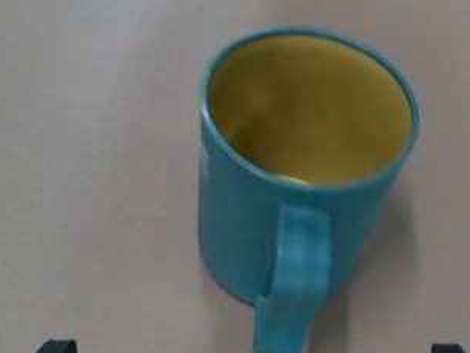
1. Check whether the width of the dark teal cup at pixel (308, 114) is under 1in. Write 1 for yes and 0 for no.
0
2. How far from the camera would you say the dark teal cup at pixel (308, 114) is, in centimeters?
The camera is 26.3cm from the dark teal cup at pixel (308, 114).
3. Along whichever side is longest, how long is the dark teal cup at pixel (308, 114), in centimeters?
It's 11.7cm long.
